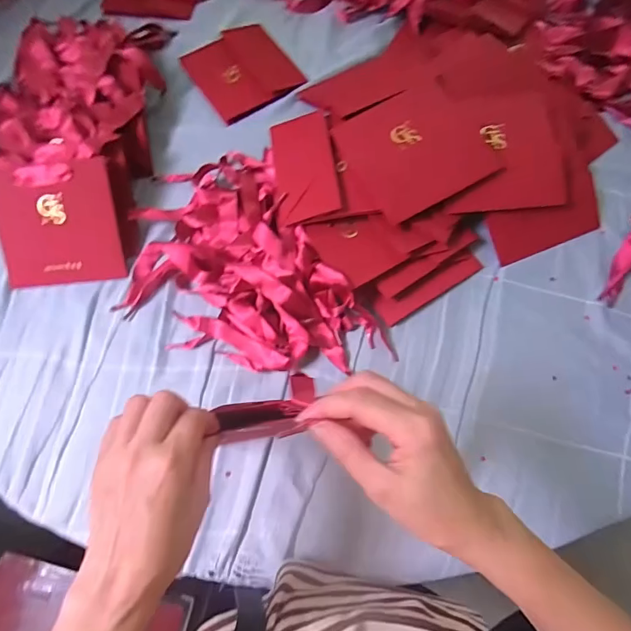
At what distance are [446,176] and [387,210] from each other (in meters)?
0.076

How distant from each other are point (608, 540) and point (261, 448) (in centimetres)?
130.5

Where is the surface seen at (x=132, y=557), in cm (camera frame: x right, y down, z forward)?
(-10.4, 13.7, 23.9)

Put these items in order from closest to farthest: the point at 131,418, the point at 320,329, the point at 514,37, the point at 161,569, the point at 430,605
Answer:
the point at 161,569, the point at 131,418, the point at 430,605, the point at 320,329, the point at 514,37

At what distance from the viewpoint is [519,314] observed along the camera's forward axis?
485mm

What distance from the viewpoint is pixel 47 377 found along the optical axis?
0.472 m

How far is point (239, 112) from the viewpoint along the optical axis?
1.895 feet

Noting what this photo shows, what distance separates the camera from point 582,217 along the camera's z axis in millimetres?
503

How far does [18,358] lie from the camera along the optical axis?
0.480m

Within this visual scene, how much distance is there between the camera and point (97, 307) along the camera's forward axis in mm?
494

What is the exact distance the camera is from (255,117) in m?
0.583

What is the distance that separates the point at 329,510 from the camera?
424 millimetres

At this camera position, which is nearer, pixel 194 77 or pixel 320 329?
pixel 320 329

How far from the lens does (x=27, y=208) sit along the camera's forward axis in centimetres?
47.6

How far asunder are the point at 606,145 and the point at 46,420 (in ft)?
2.469

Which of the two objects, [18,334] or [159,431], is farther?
[18,334]

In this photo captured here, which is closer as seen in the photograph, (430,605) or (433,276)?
(430,605)

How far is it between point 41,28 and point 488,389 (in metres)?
0.696

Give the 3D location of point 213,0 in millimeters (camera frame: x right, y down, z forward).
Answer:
(-157, -485, 647)

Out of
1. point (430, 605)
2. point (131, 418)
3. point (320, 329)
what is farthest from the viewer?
point (320, 329)

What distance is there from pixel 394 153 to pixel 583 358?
0.312 m

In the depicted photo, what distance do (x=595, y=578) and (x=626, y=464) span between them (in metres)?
1.125

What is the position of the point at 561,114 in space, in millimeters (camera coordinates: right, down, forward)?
(293, -240, 501)
